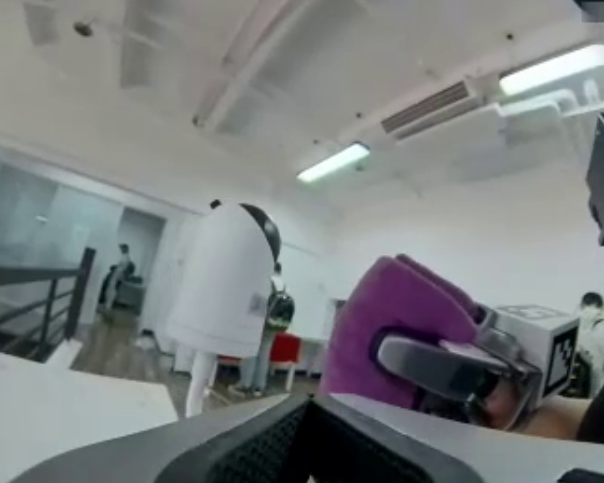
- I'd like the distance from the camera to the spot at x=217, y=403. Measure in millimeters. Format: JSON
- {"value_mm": 3052}
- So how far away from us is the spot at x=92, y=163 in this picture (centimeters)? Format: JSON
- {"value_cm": 375.2}
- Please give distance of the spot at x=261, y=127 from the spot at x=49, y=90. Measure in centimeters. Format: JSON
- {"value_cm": 363.4}
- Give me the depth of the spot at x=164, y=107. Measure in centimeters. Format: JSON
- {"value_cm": 435.8}
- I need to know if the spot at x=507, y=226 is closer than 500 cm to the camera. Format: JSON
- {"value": true}
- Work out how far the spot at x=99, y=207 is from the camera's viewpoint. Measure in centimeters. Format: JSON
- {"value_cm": 521.8}
